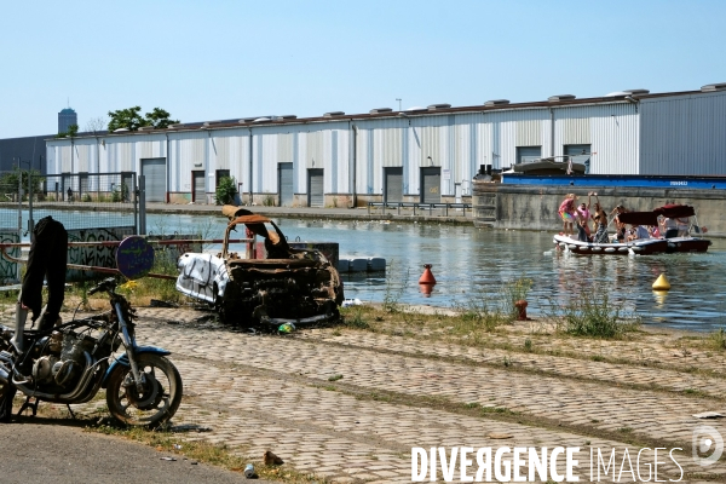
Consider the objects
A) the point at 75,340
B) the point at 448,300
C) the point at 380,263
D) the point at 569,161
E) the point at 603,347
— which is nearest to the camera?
the point at 75,340

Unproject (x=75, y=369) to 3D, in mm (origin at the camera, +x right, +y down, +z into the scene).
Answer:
(-2445, 1086, 9656)

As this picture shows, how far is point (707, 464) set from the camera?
27.7 feet

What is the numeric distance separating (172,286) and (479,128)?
5150 cm

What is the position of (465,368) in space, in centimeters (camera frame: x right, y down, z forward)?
(121, 150, 1347)

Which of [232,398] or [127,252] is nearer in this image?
[232,398]

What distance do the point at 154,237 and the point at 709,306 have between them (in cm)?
1183

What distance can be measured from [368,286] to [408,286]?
1.02 m

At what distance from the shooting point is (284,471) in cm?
806

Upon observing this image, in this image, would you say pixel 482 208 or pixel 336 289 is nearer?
pixel 336 289

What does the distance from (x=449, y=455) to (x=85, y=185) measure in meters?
20.4

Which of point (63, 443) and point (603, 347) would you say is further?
point (603, 347)

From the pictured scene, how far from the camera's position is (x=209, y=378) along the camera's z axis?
12445mm

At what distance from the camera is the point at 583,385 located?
40.3 feet

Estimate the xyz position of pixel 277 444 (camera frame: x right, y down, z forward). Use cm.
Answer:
(-68, 160, 898)

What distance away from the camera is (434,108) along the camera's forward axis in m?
77.1

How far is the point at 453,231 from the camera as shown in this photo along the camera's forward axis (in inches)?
2264

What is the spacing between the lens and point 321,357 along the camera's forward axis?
14.3 meters

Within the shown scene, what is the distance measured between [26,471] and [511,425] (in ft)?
13.7

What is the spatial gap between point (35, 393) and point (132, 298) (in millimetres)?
10981

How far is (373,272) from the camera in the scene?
3228 centimetres

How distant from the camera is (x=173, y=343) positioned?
15453 millimetres

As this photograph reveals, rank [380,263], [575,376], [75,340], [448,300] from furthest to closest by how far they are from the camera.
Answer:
1. [380,263]
2. [448,300]
3. [575,376]
4. [75,340]
